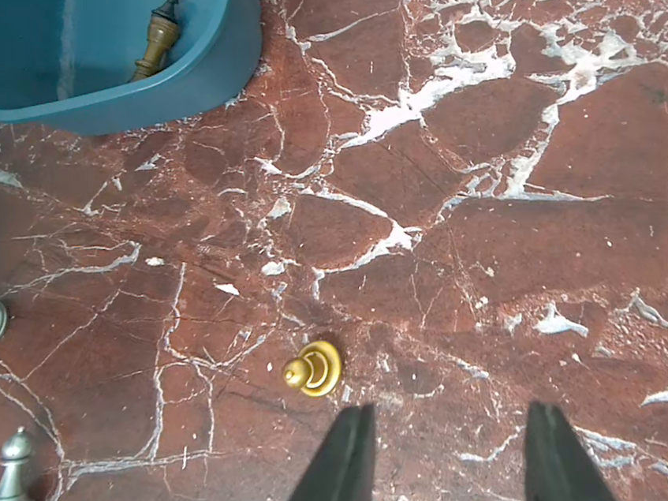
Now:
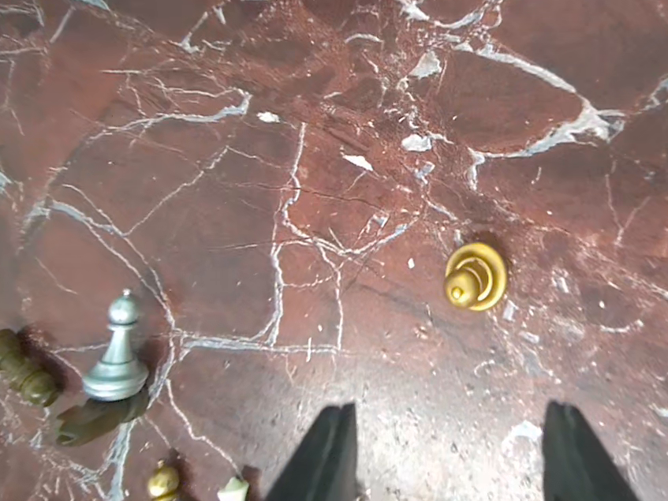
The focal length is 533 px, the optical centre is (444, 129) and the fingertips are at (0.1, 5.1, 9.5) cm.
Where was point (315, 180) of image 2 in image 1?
[192, 308]
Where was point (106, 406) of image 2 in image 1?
out of view
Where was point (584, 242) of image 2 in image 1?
[399, 329]
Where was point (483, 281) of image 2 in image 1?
[319, 370]
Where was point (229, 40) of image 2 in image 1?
[124, 203]
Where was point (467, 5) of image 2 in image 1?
[309, 160]
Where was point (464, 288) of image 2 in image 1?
[305, 376]
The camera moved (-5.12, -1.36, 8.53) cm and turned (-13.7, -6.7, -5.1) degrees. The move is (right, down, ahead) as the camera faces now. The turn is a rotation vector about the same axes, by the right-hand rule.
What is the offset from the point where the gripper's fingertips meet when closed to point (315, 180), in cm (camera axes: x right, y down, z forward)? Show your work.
Same point in image 1: (192, 308)
Lens distortion: small
With the camera's turn undone = (192, 308) rotated by (13.7, 6.7, 5.1) degrees = (266, 151)
Parallax in x = 266 - 315 = -49 px
Pixels from centre = 266 - 444 = -178 px
Depth = (focal length * move right - pixels from centre * move ahead) / parallax = (533 * (-5.12) - (-178) * 8.53) / (-49) = (-2728.96 - (-1518.34)) / (-49) = -1210.62 / (-49) = 24.7 cm
Right of the camera ≈ -6.0 cm
Down from the camera ≈ 2.2 cm
Offset = (right, down, depth) - fingertips = (-6.0, 2.2, 24.7) - (0.1, 5.1, 9.5) = (-6.1, -2.9, 15.2) cm
Between the fingers? no
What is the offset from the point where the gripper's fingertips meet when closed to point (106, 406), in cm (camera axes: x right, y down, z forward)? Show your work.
Same point in image 1: out of view, so can't triangulate
Depth by eye ≈ 23.0 cm
Right of the camera ≈ -14.6 cm
Down from the camera ≈ 11.2 cm
Offset = (right, down, depth) - fingertips = (-14.6, 11.2, 23.0) - (0.1, 5.1, 9.5) = (-14.7, 6.1, 13.5) cm
Between the fingers? no
